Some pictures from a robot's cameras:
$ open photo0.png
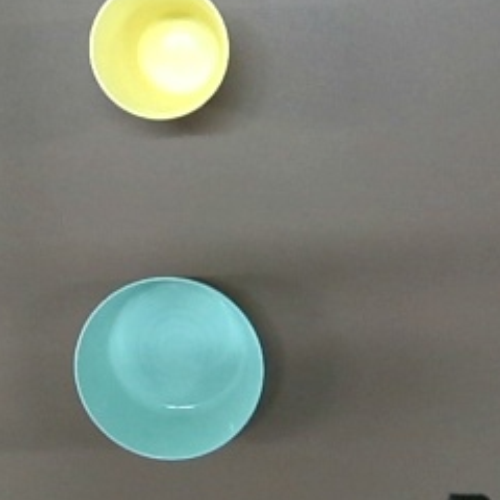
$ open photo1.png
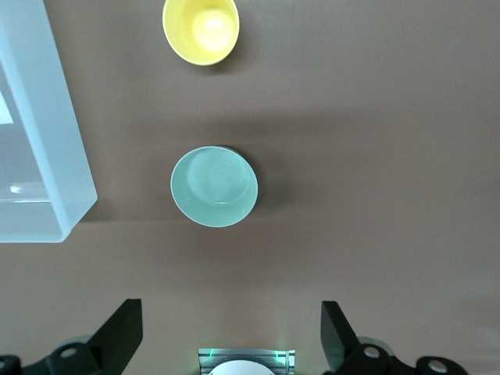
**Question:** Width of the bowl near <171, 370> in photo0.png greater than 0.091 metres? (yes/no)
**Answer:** Yes

